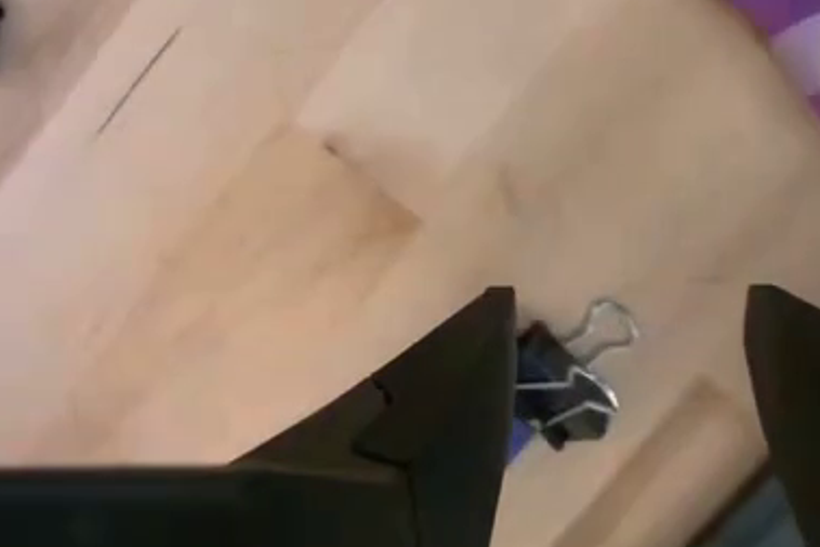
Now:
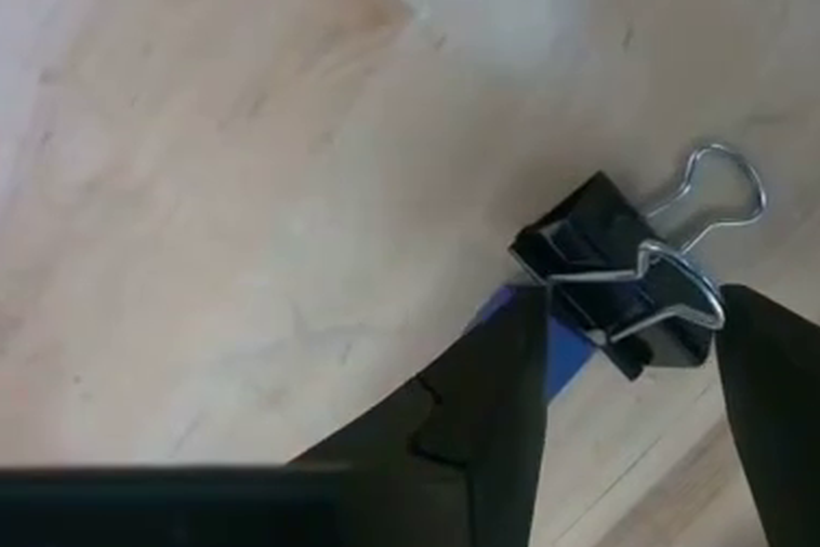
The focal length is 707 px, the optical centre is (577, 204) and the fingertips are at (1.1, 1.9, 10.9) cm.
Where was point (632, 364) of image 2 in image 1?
[558, 441]
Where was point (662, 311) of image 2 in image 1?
[579, 405]
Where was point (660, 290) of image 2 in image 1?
[578, 392]
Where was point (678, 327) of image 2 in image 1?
[589, 415]
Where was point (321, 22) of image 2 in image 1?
[362, 229]
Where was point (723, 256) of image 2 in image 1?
[612, 370]
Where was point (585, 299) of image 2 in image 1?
[529, 399]
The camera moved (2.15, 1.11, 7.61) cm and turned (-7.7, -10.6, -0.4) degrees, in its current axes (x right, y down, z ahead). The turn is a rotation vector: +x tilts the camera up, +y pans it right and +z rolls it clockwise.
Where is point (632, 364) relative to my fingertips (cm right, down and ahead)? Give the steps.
In image 1: (558, 441)
Lens distortion: small
Without the rotation = (558, 441) rotated by (7.7, 10.6, 0.4) degrees = (687, 341)
Parallax in x = 687 - 632 = 55 px
Pixels from centre = 687 - 577 = 110 px
Depth = (focal length * move right - pixels from centre * move ahead) / parallax = (707 * 2.15 - 110 * 7.61) / 55 = (1520.05 - 837.1) / 55 = 682.95 / 55 = 12.4 cm
Right of the camera = (x - centre x) * depth / focal length = (632 - 577) * 12.4 / 707 = 1.0 cm
Down from the camera = (y - centre y) * depth / focal length = (364 - 204) * 12.4 / 707 = 2.8 cm
From the fingertips = (right, down, depth) - fingertips = (1.0, 2.8, 12.4) - (1.1, 1.9, 10.9) = (-0.1, 0.9, 1.5) cm
Between the fingers? maybe
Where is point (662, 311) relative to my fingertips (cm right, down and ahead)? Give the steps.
In image 1: (579, 405)
Lens distortion: small
Without the rotation = (579, 405) rotated by (7.7, 10.6, 0.4) degrees = (709, 308)
Parallax in x = 709 - 662 = 47 px
Pixels from centre = 709 - 577 = 132 px
Depth = (focal length * move right - pixels from centre * move ahead) / parallax = (707 * 2.15 - 132 * 7.61) / 47 = (1520.05 - 1004.52) / 47 = 515.53 / 47 = 11.0 cm
Right of the camera = (x - centre x) * depth / focal length = (662 - 577) * 11.0 / 707 = 1.3 cm
Down from the camera = (y - centre y) * depth / focal length = (311 - 204) * 11.0 / 707 = 1.7 cm
From the fingertips = (right, down, depth) - fingertips = (1.3, 1.7, 11.0) - (1.1, 1.9, 10.9) = (0.2, -0.2, 0.1) cm
Between the fingers? yes
